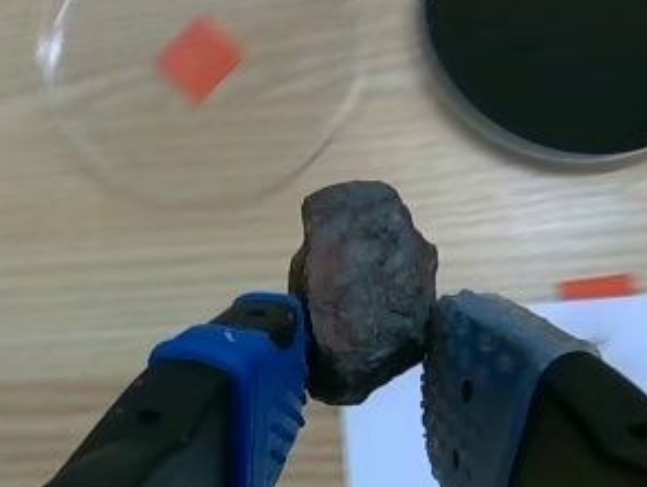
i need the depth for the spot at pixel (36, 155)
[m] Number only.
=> 0.239
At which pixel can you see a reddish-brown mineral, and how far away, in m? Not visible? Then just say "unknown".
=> (364, 291), 0.128 meters
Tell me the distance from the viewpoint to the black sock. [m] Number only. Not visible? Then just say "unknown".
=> unknown
